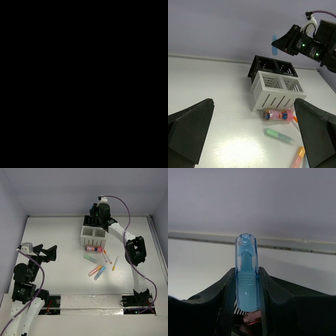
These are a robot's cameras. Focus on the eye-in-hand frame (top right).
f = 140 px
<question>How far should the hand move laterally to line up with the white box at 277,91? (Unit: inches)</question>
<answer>Should be 3 inches to the right.</answer>
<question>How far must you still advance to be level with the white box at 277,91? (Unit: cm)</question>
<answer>Something like 21 centimeters.</answer>
